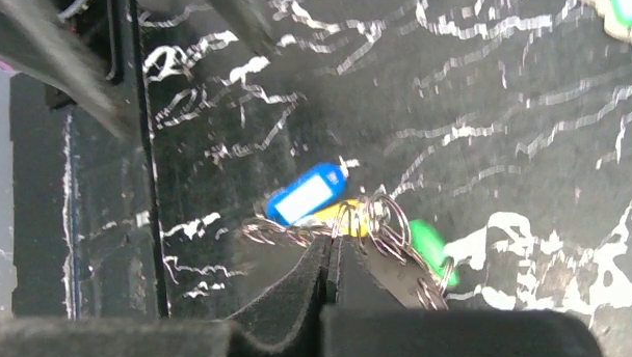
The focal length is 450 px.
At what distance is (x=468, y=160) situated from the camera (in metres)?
0.237

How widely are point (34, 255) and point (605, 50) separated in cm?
39.2

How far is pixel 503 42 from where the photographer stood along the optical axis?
9.80 inches

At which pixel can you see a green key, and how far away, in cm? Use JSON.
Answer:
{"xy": [426, 245], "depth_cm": 23.1}

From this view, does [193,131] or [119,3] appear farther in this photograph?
[119,3]

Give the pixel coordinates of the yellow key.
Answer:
(359,216)

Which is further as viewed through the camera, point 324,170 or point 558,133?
point 324,170

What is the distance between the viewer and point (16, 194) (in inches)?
14.41

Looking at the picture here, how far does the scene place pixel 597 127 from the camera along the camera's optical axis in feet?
0.710

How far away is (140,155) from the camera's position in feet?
1.084

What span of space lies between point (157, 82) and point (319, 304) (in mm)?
297

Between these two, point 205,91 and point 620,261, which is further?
point 205,91

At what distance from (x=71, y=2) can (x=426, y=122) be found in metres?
0.305

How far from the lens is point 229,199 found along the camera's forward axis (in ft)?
0.949

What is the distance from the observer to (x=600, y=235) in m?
0.202

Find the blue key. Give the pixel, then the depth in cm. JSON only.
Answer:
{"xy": [304, 192], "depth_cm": 25.9}

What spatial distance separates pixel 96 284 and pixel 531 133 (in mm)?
289

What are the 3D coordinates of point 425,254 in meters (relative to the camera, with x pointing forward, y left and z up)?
(0.230, -0.057, -0.040)

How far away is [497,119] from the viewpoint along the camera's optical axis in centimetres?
23.8

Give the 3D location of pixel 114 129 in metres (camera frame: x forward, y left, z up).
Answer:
(0.118, 0.050, 0.012)
